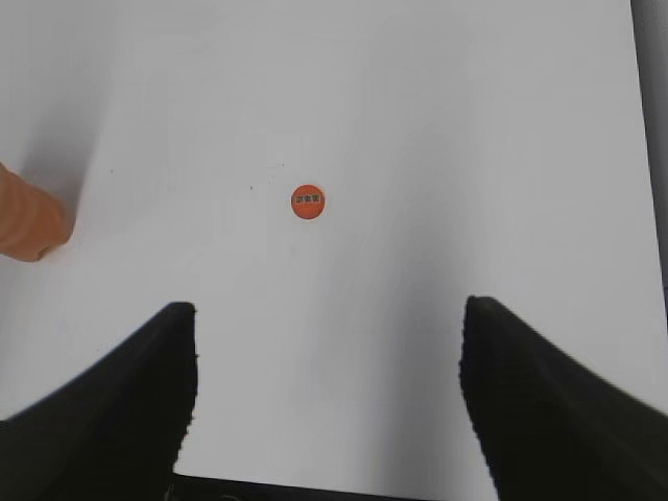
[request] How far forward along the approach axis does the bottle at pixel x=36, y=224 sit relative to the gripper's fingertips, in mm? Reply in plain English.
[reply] The approach-axis offset between the TCP and the bottle at pixel x=36, y=224 is 282 millimeters.
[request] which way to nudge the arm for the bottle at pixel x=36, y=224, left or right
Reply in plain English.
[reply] To center on the bottle at pixel x=36, y=224, the arm must translate left.
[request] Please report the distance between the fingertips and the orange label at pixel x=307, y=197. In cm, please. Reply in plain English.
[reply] Right now, the orange label at pixel x=307, y=197 is 34.3 centimeters from the gripper tips.
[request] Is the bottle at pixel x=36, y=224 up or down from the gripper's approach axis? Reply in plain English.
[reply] For pointing at the bottle at pixel x=36, y=224, the required vertical shift in gripper coordinates is down.
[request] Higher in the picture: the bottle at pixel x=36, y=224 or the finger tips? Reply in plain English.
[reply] In the picture, the bottle at pixel x=36, y=224 appears higher than the finger tips.
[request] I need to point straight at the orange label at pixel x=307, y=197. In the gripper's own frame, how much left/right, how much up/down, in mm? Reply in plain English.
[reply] The in-plane displacement from the gripper axis to the orange label at pixel x=307, y=197 amounts to 16 millimeters left and 88 millimeters down.
